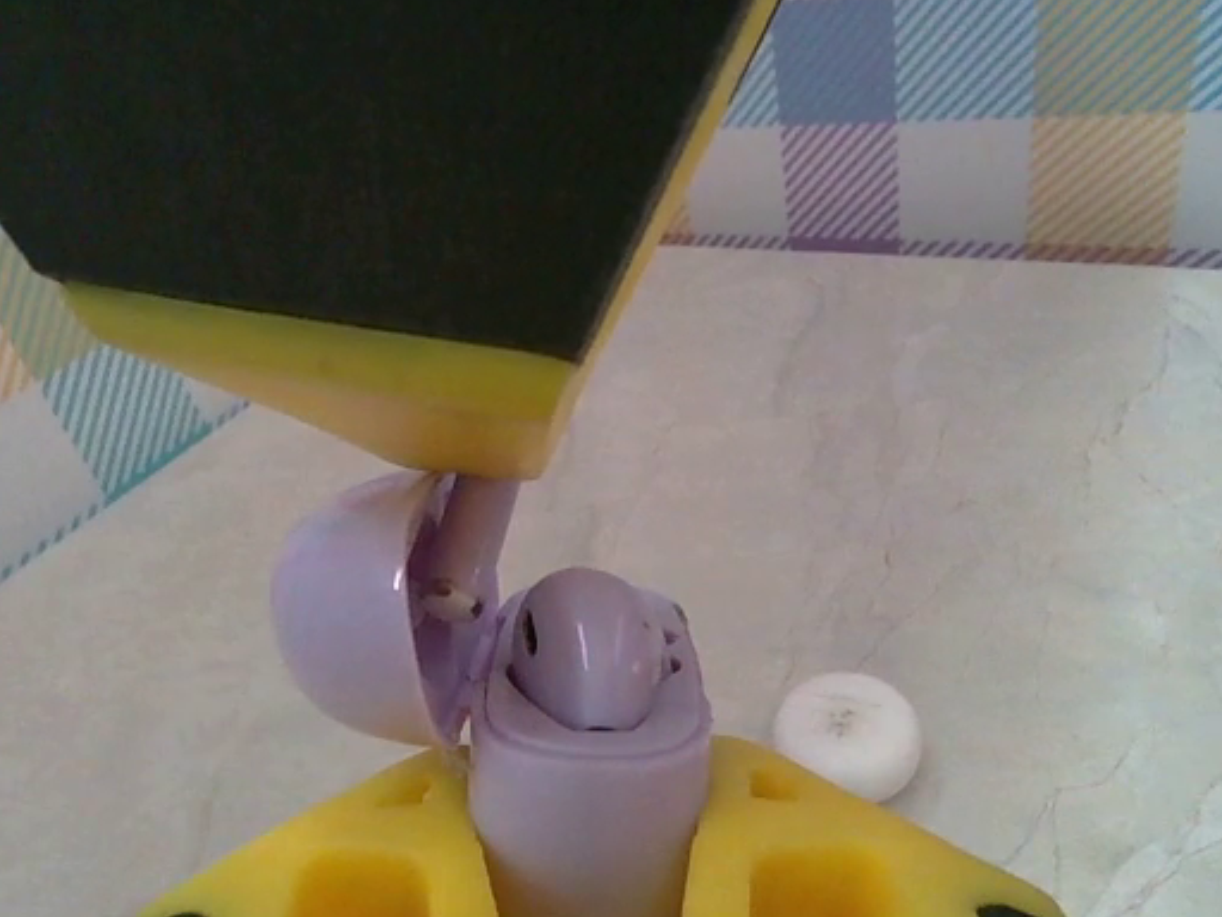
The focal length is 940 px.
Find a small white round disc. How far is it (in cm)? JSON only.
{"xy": [846, 727], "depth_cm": 31.5}
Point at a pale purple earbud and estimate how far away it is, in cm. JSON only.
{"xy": [585, 657], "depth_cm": 7.2}
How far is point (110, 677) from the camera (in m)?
0.448
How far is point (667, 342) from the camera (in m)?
0.615
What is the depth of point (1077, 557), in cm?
38.4
